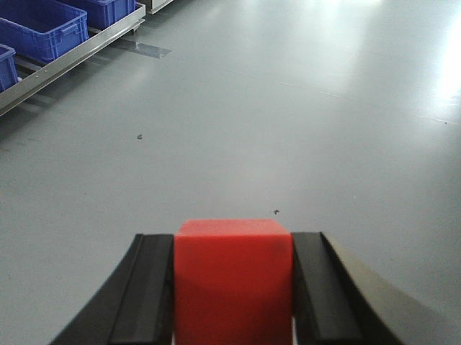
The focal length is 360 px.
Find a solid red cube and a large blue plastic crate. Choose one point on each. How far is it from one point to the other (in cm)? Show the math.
Solid red cube: pixel (234, 262), depth ~ 10.5 cm
Large blue plastic crate: pixel (104, 12), depth ~ 196.8 cm
Offset in the image plane ~ 109.0 cm
Depth offset = 196.8 - 10.5 = 186.3 cm
Straight-line distance = sqrt(offset in the image plane**2 + depth offset**2) = sqrt(109.0**2 + 186.3**2) = 215.8 cm
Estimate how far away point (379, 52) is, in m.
2.35
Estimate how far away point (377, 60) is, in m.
2.27
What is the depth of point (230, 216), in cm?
135.4
